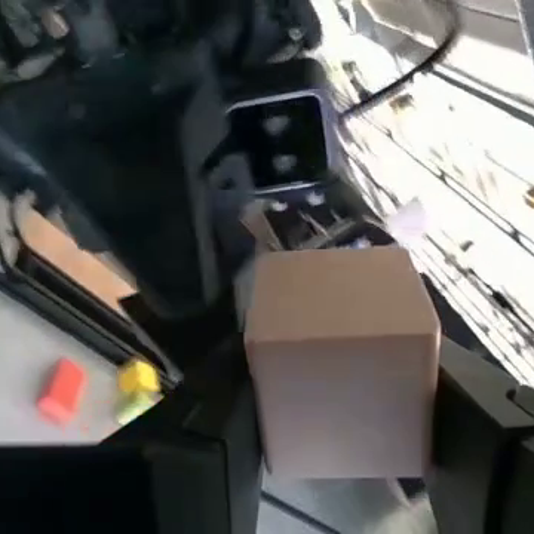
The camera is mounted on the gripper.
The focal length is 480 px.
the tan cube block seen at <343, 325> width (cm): 3.0
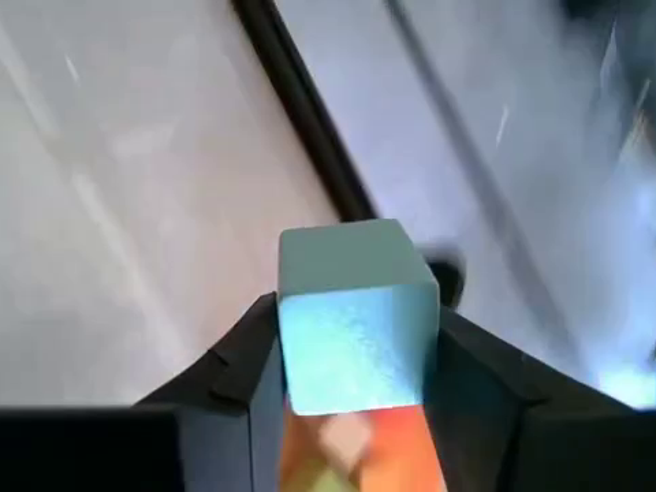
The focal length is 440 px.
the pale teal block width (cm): 3.0
